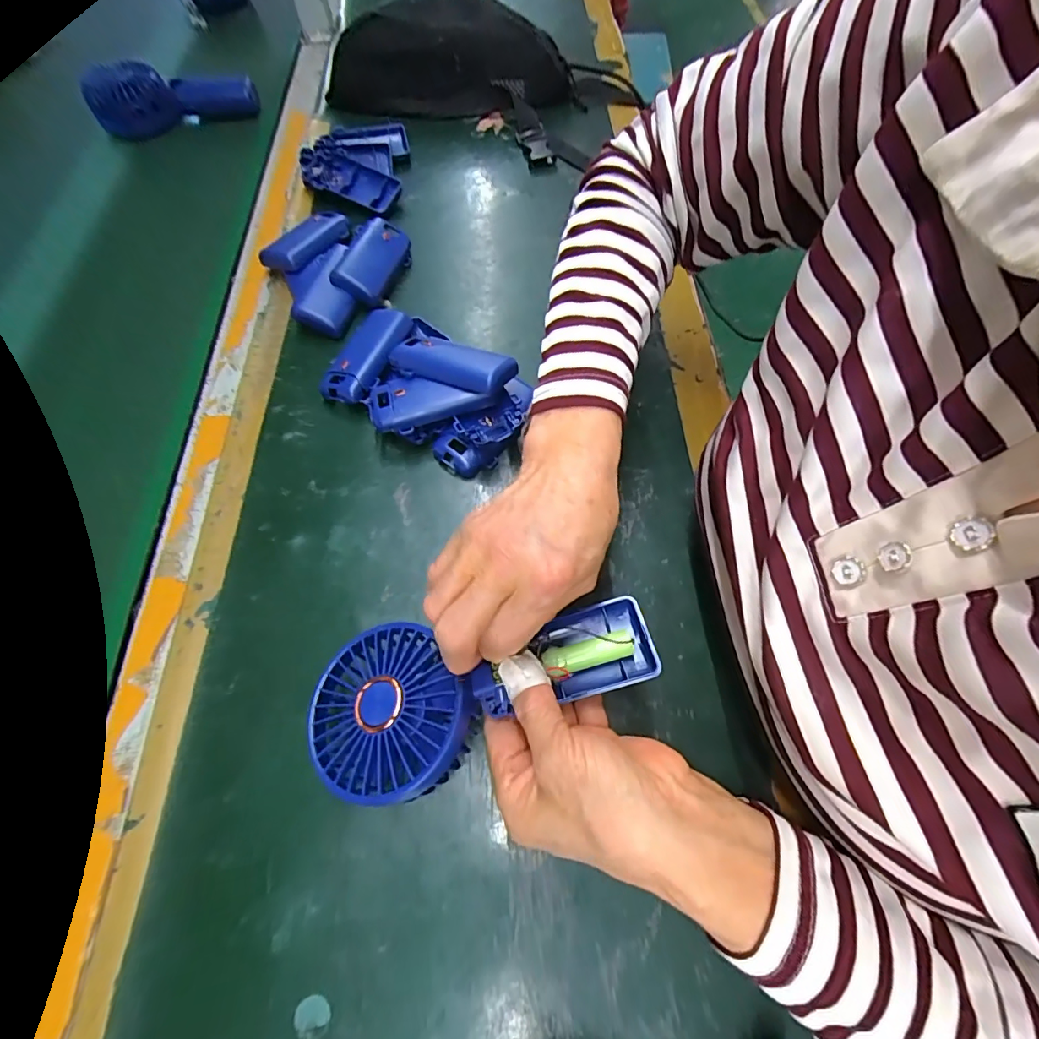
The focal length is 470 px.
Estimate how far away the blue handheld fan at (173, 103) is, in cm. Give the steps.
Endpoints: (90, 112), (250, 79)
True size ≈ 19.8 cm
Apparent size = √((250 - 90)² + (112 - 79)²) = 163 px
Distance from the camera = focal length × true size / apparent size = 470 × 19.8 / 163 = 57.1 cm
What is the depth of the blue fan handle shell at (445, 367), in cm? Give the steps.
Endpoints: (393, 350), (510, 380)
True size ≈ 8.9 cm
Apparent size = √((510 - 393)² + (380 - 350)²) = 121 px
Distance from the camera = focal length × true size / apparent size = 470 × 8.9 / 121 = 34.6 cm
